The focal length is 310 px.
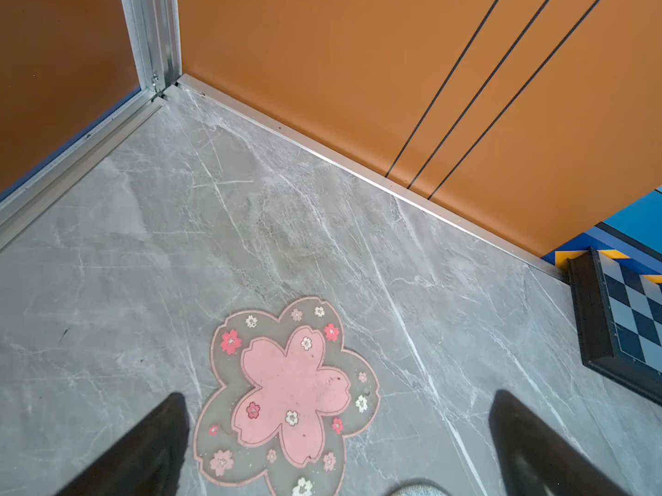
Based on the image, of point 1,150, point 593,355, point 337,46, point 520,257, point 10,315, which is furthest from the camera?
point 520,257

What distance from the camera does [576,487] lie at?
62mm

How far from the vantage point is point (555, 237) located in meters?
0.45

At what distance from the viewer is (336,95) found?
38.7cm

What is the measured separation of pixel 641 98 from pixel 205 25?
18.97 inches

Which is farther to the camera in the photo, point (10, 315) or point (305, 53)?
point (305, 53)

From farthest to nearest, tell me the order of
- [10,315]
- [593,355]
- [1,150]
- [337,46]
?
[593,355] → [337,46] → [1,150] → [10,315]

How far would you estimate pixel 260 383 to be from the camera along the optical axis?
264 mm

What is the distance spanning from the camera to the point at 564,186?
0.38 metres

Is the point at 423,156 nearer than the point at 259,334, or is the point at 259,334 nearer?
the point at 259,334

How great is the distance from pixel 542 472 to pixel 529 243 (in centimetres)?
47.3

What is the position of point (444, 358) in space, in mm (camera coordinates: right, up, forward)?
(118, -108, 325)

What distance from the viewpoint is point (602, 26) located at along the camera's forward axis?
0.853 feet

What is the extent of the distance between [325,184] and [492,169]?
22.0cm

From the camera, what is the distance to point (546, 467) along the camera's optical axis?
0.07 m

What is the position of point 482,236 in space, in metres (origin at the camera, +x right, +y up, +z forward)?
(0.218, 0.016, 0.436)

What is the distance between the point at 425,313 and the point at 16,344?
34.7 cm

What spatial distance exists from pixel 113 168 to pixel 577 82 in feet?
1.54

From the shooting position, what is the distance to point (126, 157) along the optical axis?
32.2 centimetres

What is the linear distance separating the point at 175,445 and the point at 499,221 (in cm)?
47.8

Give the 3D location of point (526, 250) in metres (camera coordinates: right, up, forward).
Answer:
(0.308, -0.003, 0.479)

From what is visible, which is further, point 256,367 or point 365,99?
point 365,99

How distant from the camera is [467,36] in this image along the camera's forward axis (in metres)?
0.30
